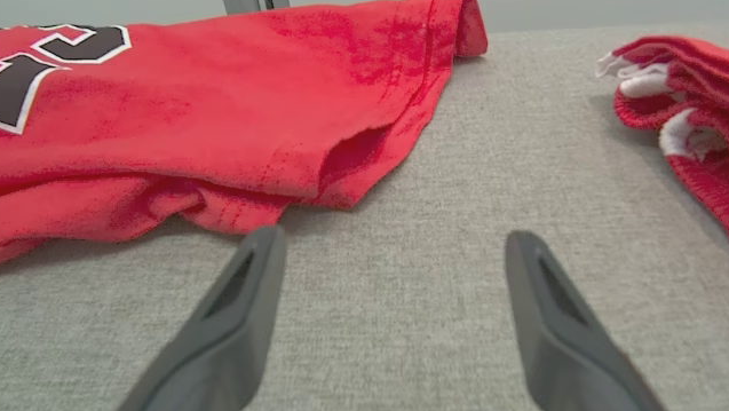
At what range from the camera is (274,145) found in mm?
181

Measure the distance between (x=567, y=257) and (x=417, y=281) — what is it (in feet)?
0.156

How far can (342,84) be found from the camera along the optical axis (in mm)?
268

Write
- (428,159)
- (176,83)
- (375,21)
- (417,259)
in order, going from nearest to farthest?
(417,259)
(428,159)
(176,83)
(375,21)

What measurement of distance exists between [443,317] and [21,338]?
0.123 m

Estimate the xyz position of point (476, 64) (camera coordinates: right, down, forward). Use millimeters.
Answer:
(58, -73, 288)

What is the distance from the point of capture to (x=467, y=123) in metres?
0.237

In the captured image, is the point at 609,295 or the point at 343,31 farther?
the point at 343,31

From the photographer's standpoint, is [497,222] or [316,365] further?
[497,222]

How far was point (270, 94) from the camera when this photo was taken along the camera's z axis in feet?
0.819

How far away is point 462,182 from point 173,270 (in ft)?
0.339

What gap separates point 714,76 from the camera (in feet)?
0.544

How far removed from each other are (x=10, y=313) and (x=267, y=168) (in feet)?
0.294

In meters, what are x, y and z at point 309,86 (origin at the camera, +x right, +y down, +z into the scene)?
(-0.025, -0.055, 0.261)

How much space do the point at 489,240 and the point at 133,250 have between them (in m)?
0.118

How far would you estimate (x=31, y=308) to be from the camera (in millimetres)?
175

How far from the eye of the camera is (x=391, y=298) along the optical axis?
164 millimetres

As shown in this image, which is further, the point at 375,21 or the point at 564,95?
the point at 375,21

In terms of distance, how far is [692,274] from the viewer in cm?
16.1

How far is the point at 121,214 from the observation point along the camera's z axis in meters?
0.186

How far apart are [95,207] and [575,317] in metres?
0.153

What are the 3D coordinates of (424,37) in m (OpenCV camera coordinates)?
(0.028, -0.080, 0.267)

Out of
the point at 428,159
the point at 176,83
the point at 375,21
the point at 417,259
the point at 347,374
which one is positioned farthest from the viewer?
the point at 375,21
